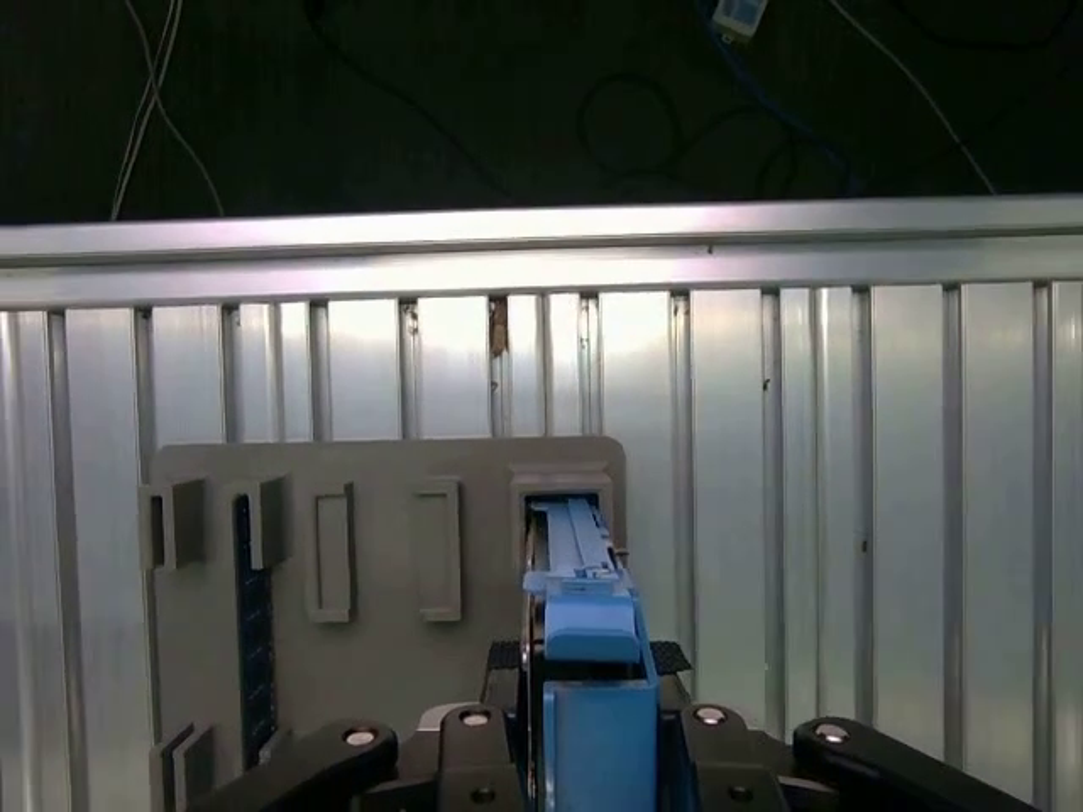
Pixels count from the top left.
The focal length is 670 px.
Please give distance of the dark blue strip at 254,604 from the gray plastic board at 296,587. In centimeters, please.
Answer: 2.0
